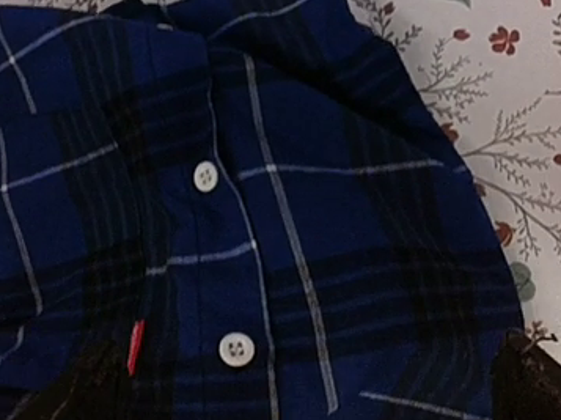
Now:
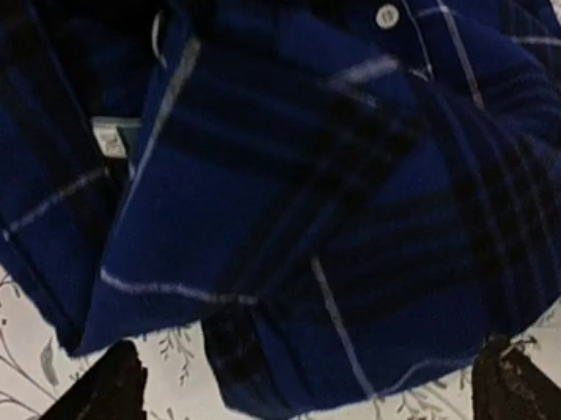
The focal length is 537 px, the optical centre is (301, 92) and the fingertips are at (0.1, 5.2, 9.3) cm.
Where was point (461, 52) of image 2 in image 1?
[289, 227]
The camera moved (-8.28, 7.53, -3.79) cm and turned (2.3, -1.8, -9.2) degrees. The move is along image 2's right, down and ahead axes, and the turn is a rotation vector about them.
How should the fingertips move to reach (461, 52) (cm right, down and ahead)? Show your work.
Match in image 1: (289, 227)
Lens distortion: small
Without the rotation = (289, 227) rotated by (-2.3, 1.8, 9.2) degrees = (282, 248)
Shift in y = 248 − 52 = 196 px
Pixels from centre = 248 − 92 = 156 px
Depth = (focal length × move down − pixels from centre × move ahead) ÷ shift = (537 × 7.53 − 156 × (-3.79)) ÷ 196 = (4043.61 − (-591.24)) ÷ 196 = 4634.85 ÷ 196 = 23.6 cm
Right of the camera ≈ 7.2 cm
Down from the camera ≈ -1.8 cm
Offset = (right, down, depth) − fingertips = (7.2, -1.8, 23.6) − (0.1, 5.2, 9.3) = (7.1, -7.0, 14.3) cm
Between the fingers? no
